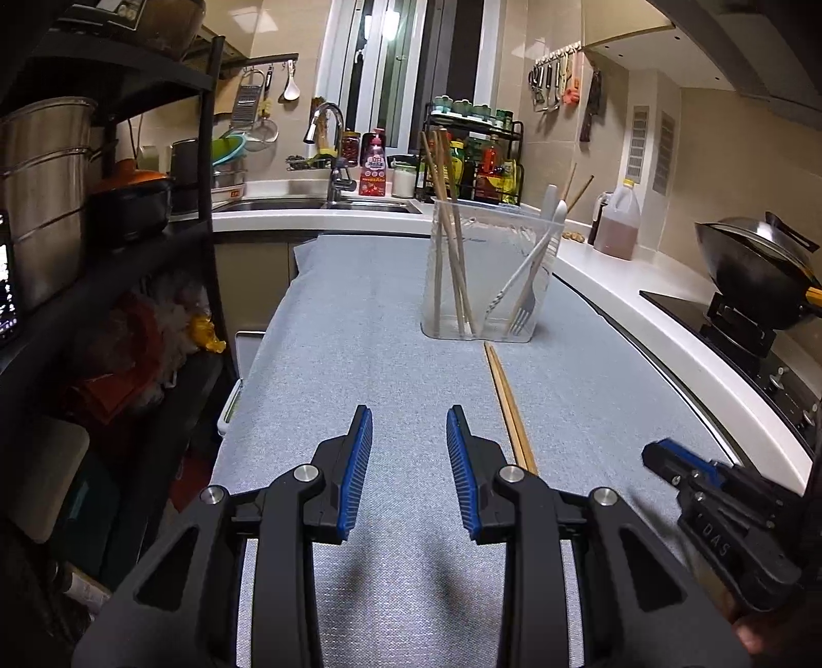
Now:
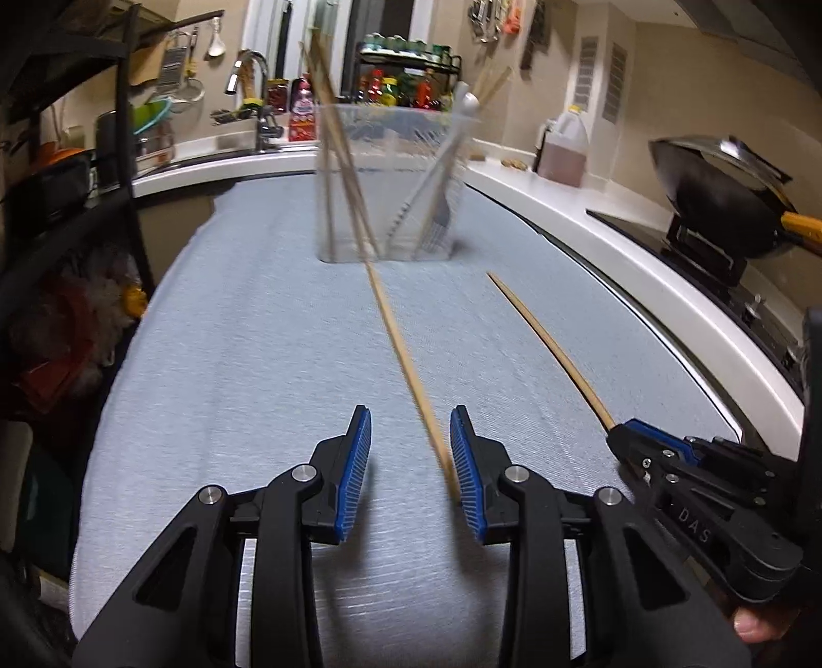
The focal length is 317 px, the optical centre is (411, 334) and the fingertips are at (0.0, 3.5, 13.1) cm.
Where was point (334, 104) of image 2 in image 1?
[450, 200]
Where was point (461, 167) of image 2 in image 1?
[547, 263]
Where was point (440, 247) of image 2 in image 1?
[524, 330]
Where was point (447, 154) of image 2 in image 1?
[537, 253]
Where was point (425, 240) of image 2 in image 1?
[512, 322]
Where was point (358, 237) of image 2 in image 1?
[459, 317]
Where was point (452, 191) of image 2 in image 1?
[539, 284]
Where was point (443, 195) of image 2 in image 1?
[531, 286]
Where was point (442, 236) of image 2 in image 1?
[527, 321]
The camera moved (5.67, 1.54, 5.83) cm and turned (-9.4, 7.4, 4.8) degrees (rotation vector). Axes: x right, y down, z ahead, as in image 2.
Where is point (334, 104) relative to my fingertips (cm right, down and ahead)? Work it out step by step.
Same point in image 1: (450, 200)
Lens distortion: too large to triangulate
Depth by eye ≈ 21.0 cm
Right of the camera ≈ -6.5 cm
Down from the camera ≈ -19.4 cm
From the fingertips = (right, down, depth) - fingertips = (-6.5, -19.4, 21.0) - (0.0, 3.5, 13.1) = (-6.5, -22.9, 7.9) cm
Would the fingertips close on that exact spot? no
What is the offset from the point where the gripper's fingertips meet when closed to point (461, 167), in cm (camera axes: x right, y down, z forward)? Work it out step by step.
Same point in image 1: (547, 263)
Lens distortion: too large to triangulate
Depth by eye ≈ 28.0 cm
Right of the camera ≈ 4.9 cm
Down from the camera ≈ -16.6 cm
From the fingertips = (right, down, depth) - fingertips = (4.9, -16.6, 28.0) - (0.0, 3.5, 13.1) = (4.9, -20.1, 14.9) cm
Would the fingertips close on that exact spot? no
